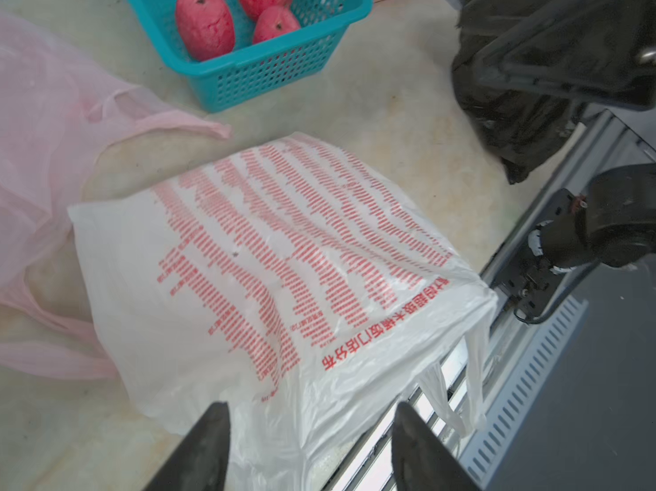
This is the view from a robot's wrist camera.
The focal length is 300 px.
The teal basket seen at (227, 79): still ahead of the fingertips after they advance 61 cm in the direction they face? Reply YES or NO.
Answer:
NO
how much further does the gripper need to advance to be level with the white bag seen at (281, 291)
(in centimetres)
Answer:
10.0
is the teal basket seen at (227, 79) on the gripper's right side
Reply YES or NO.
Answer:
NO
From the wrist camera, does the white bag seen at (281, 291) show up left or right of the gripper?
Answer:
left
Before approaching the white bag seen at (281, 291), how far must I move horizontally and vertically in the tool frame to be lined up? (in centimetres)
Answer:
1.2 to the left, 3.1 down
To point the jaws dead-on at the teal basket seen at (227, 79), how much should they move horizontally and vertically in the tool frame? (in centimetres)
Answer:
8.3 to the left, 8.7 up
